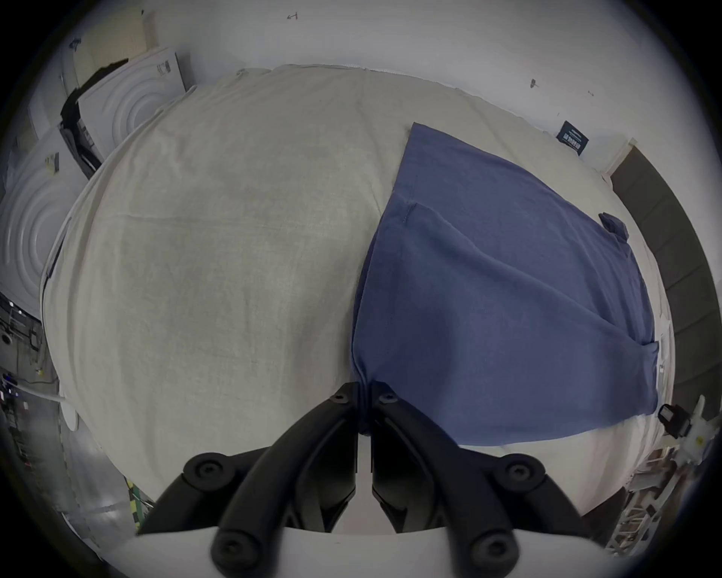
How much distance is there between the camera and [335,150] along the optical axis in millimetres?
208

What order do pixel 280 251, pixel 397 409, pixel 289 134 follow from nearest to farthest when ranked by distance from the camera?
pixel 397 409
pixel 280 251
pixel 289 134

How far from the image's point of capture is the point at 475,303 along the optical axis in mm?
154

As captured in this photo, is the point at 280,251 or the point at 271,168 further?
the point at 271,168

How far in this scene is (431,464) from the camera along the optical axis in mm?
46

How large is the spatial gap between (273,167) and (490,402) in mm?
296

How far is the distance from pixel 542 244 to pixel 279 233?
274mm

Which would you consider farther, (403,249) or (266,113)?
(266,113)

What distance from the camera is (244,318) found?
13.5 cm

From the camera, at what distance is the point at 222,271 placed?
0.145 metres

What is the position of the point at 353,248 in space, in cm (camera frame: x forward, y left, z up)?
(16.1, 0.6, 3.1)

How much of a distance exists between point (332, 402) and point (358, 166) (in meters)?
0.210

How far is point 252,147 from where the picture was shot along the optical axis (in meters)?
0.207

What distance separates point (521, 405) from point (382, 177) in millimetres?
245

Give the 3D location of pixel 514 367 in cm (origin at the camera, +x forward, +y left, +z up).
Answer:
(13.9, -12.5, -6.4)

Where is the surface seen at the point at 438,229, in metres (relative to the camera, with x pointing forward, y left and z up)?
(0.169, -0.065, 0.051)

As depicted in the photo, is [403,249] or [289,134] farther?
[289,134]

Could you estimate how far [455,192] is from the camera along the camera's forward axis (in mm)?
194

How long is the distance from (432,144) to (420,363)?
0.850 ft

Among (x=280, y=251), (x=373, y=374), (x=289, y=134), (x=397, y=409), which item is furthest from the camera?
(x=289, y=134)

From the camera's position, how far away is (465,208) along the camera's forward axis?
0.613 feet

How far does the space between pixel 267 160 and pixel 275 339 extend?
194 millimetres

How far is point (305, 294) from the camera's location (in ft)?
0.475
